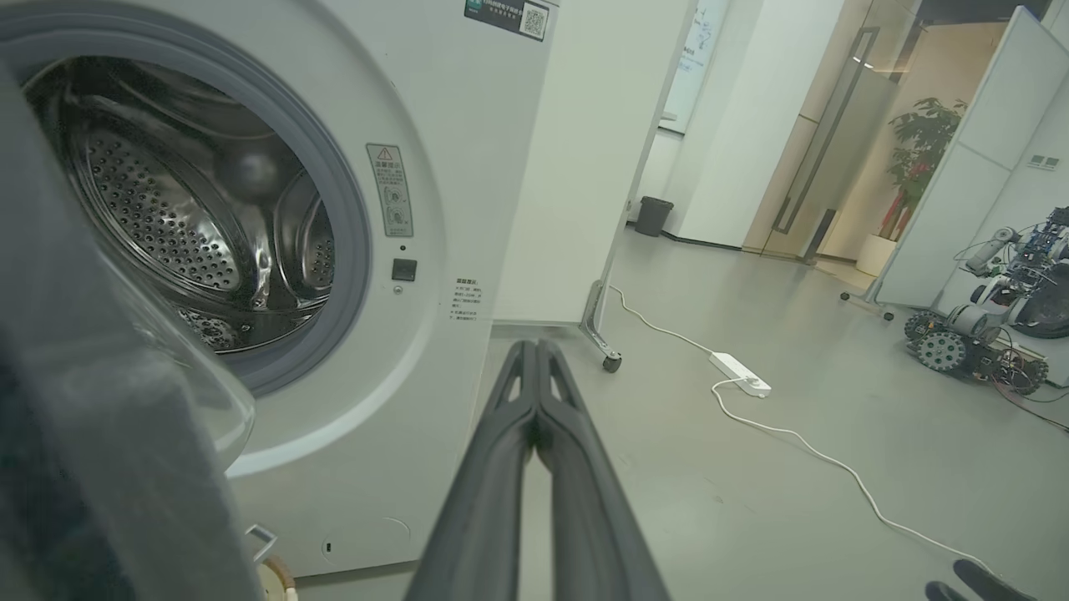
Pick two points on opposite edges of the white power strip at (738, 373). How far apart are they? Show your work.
Real span ~ 22.1 cm
Endpoints: (712, 352), (766, 396)
Apparent span = sqrt((766 - 712)**2 + (396 - 352)**2) = 70 px
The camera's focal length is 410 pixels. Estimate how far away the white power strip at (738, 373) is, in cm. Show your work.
Distance = focal length * real span / apparent span = 410 * 22.1 / 70 = 129.4 cm
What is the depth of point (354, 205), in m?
0.341
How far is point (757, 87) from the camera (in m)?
3.096
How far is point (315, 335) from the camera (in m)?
0.379
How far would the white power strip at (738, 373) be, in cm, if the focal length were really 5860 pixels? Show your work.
Distance = focal length * real span / apparent span = 5860 * 22.1 / 70 = 1850.1 cm
